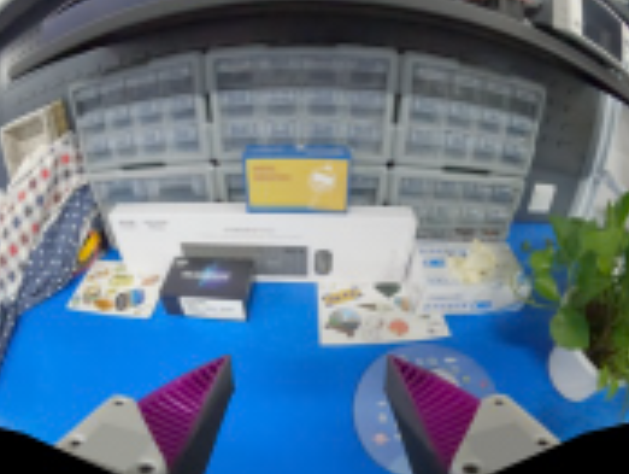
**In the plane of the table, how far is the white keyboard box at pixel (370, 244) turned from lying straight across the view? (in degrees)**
about 1 degree

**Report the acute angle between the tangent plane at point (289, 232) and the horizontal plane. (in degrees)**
about 88 degrees

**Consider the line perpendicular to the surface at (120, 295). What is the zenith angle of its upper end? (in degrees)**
about 0 degrees

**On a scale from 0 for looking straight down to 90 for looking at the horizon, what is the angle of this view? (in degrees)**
about 54 degrees

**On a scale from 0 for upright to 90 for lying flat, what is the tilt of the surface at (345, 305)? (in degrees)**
about 89 degrees

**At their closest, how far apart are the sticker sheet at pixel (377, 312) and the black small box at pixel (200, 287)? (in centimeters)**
about 11 centimeters

